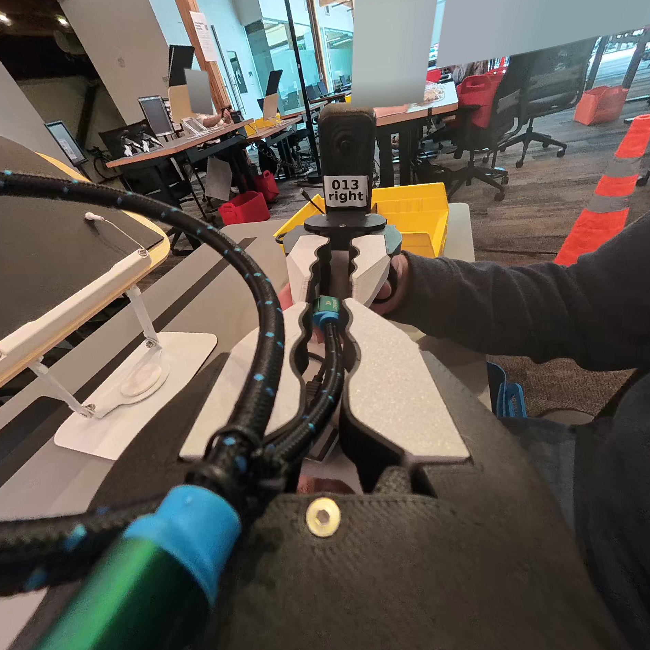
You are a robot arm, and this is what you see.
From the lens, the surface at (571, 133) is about 3.104 m away.
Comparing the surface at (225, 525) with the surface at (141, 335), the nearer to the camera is the surface at (225, 525).
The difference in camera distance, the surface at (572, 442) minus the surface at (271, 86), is -2.783 m.
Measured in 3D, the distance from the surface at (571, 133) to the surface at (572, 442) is 4.399 m.
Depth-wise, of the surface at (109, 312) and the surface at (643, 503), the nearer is the surface at (643, 503).
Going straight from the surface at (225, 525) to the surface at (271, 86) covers 4.092 m.
